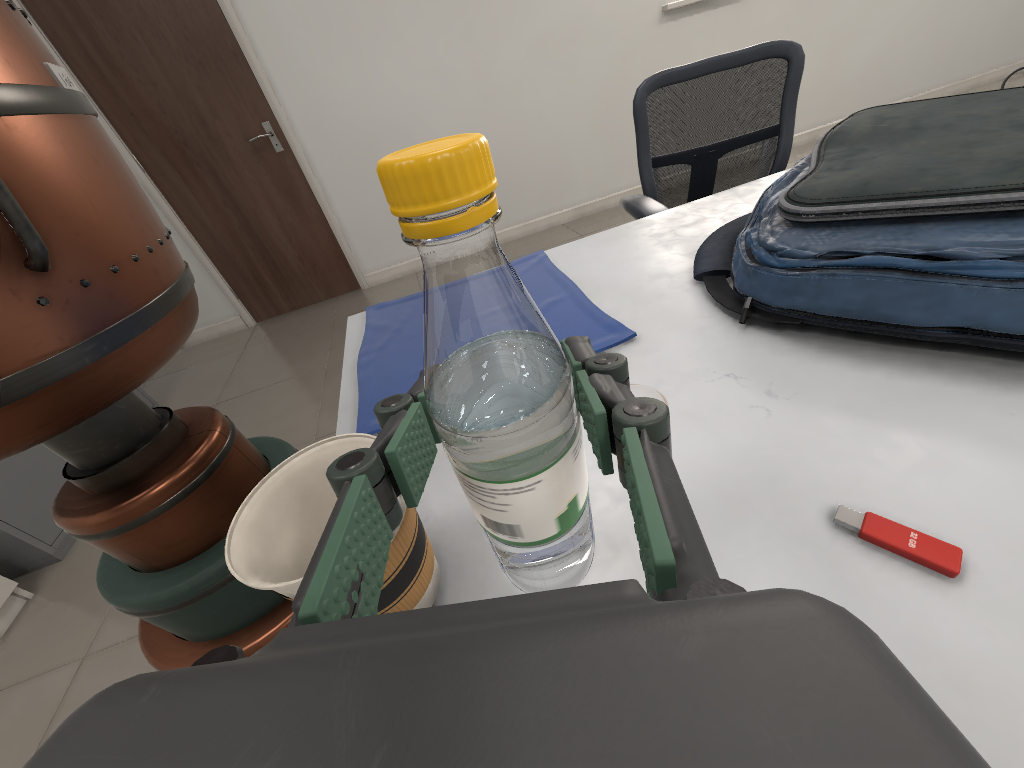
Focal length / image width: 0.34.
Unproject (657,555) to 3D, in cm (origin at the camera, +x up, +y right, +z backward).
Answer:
(-3.0, 2.5, -6.7)

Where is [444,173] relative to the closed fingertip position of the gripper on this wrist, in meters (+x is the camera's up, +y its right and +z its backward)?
(0.055, -0.014, 0.077)

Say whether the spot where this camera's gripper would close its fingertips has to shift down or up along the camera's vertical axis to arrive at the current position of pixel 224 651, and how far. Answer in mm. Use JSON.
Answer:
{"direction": "down", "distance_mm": 36}

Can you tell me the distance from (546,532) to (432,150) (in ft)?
0.482

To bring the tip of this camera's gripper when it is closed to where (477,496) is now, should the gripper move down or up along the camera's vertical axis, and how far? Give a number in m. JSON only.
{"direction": "down", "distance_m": 0.043}

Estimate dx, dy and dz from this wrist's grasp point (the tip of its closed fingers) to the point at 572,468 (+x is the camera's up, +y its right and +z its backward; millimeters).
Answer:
(-31, 28, 13)

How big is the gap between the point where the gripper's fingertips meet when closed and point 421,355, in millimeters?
348

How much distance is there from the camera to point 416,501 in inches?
5.11

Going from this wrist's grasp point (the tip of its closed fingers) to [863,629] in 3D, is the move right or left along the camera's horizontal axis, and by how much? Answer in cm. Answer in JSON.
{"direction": "right", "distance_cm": 3.6}

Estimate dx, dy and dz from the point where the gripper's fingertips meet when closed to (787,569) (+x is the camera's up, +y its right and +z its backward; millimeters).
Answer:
(-107, 167, -57)

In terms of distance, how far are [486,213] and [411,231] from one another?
0.021 metres

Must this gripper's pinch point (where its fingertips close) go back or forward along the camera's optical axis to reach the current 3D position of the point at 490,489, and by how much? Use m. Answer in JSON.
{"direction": "back", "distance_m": 0.023}

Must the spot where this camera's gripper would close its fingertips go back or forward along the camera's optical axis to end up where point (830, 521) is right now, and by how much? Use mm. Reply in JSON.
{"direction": "forward", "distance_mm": 73}

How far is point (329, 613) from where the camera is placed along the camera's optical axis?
0.075 m

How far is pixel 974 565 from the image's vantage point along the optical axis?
0.210 metres

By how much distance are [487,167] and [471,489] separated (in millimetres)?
115

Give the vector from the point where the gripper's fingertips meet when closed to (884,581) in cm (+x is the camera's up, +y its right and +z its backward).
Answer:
(-10.6, 21.0, -4.3)

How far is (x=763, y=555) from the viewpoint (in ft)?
0.775

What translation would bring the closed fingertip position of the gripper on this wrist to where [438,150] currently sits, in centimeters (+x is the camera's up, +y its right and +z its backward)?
(6.0, -1.5, 7.8)

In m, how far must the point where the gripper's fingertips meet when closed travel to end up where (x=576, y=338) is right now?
0.041
